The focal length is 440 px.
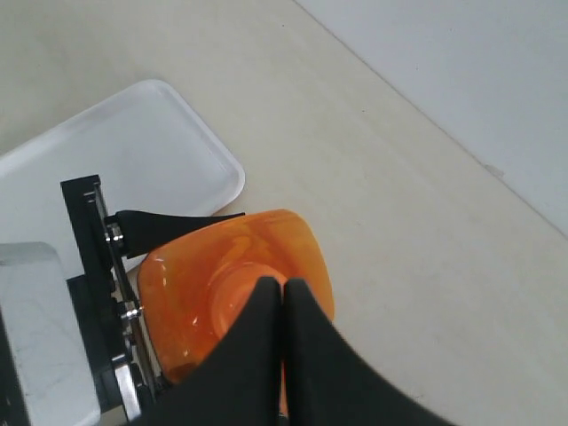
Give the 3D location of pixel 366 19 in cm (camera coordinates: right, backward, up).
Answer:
(9.5, -49.4, 19.6)

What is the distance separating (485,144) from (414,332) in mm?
204

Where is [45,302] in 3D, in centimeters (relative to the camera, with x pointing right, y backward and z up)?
(-7.7, -14.4, -3.5)

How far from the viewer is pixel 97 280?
7.77 inches

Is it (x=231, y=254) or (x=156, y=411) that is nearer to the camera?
(x=156, y=411)

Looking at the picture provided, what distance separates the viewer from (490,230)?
401 mm

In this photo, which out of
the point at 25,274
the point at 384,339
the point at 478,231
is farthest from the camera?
the point at 478,231

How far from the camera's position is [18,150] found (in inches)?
17.38

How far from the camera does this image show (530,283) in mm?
379

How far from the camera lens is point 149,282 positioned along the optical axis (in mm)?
185

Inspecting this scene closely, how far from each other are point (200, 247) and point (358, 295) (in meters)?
0.230

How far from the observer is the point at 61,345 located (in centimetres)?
14.4

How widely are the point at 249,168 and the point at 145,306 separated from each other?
0.258 metres

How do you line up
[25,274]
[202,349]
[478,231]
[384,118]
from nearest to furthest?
[25,274], [202,349], [478,231], [384,118]

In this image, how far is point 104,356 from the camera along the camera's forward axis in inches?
7.44

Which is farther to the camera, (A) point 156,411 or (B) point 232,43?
(B) point 232,43

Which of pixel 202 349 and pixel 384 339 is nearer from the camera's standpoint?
pixel 202 349

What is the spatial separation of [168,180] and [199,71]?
13.6 centimetres

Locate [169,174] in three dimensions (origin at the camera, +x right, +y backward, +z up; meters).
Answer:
(-0.110, -0.428, 0.019)

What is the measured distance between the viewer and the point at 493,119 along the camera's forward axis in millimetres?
431

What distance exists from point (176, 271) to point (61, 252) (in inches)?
10.43

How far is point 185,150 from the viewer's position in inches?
17.30
